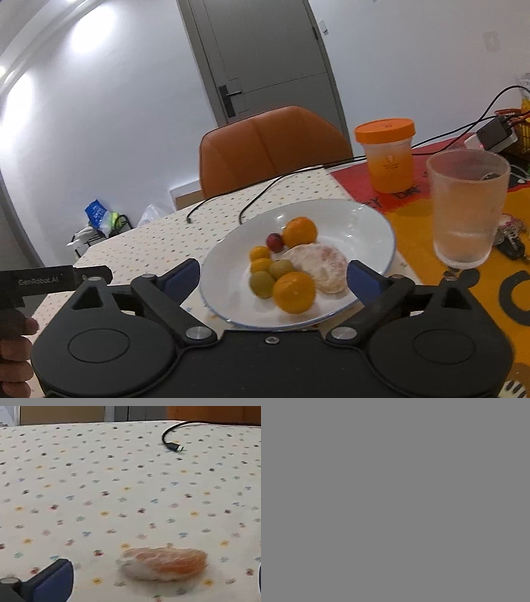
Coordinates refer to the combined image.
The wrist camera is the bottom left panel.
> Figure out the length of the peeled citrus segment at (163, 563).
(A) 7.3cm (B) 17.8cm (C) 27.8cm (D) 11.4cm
(A) 7.3cm
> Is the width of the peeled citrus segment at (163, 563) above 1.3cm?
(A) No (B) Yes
(B) Yes
